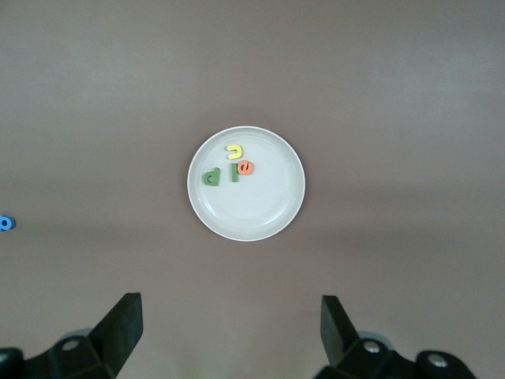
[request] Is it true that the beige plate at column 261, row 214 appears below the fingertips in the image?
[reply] no
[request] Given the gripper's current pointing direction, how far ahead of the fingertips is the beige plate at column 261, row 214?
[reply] approx. 38.1 centimeters
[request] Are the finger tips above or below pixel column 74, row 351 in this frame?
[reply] above
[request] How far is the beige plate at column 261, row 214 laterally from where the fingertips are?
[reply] 2.7 centimeters right
